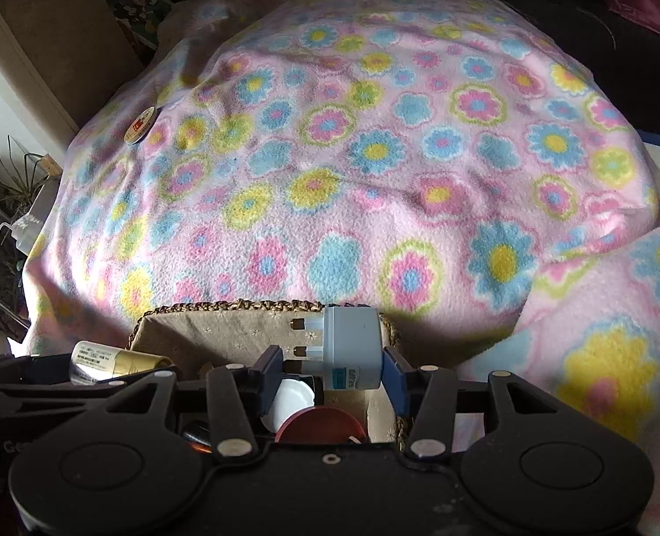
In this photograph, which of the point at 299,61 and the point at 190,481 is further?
the point at 299,61

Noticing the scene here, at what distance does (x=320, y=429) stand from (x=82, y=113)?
0.77m

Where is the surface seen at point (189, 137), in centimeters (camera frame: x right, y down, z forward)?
(-19.2, -17.9, 39.9)

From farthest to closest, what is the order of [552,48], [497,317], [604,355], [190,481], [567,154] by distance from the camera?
1. [552,48]
2. [567,154]
3. [497,317]
4. [604,355]
5. [190,481]

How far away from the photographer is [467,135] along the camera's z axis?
295 millimetres

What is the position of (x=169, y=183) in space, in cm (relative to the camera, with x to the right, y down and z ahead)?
(-19.7, -10.4, 36.3)

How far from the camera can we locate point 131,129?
0.44 m

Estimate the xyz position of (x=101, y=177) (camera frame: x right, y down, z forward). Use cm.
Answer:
(-36.2, -14.4, 41.5)

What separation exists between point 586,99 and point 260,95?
1.393ft

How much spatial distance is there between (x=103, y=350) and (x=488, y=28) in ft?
2.04

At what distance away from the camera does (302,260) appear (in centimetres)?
26.4

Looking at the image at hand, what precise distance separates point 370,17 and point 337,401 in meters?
0.59

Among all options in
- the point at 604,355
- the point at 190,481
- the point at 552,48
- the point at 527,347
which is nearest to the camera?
the point at 190,481

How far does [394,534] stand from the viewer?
0.117ft

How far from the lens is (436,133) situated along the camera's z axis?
0.32 metres

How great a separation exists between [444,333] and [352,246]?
0.319 feet

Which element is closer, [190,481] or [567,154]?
[190,481]

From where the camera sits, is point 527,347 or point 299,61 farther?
point 299,61

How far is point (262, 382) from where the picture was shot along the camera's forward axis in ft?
0.34

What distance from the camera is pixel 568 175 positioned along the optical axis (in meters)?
0.23

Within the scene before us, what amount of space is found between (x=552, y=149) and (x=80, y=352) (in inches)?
16.35

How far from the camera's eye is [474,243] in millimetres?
223

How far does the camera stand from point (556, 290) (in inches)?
6.00
